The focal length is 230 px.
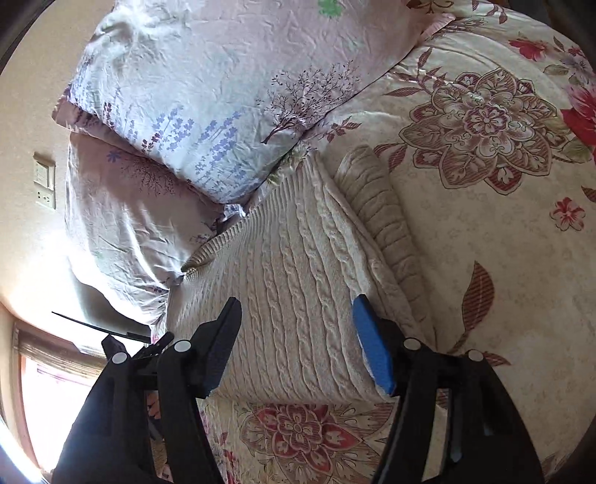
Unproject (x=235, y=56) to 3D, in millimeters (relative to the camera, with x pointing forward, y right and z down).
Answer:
(150, -57, -168)

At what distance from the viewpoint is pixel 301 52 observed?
0.156 metres

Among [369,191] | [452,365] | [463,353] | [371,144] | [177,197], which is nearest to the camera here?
[452,365]

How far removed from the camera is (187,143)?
0.220 metres

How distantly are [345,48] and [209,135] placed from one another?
16.8 cm

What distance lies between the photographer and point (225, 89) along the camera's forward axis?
0.579ft

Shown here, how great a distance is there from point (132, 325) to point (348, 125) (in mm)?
1320

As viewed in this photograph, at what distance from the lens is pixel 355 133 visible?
0.679 feet

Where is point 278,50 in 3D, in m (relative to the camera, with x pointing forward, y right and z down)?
(0.152, -0.018, -0.172)

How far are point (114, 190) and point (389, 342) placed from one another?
0.356 metres

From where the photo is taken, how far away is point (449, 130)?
140 mm

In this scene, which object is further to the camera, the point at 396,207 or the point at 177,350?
the point at 396,207

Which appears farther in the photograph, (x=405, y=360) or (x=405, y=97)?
(x=405, y=97)

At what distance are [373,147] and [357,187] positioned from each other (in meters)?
0.064

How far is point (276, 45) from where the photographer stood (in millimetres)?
147

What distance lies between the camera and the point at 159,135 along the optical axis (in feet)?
0.683

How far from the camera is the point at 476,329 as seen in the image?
10.2 centimetres

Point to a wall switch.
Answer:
[45, 179]
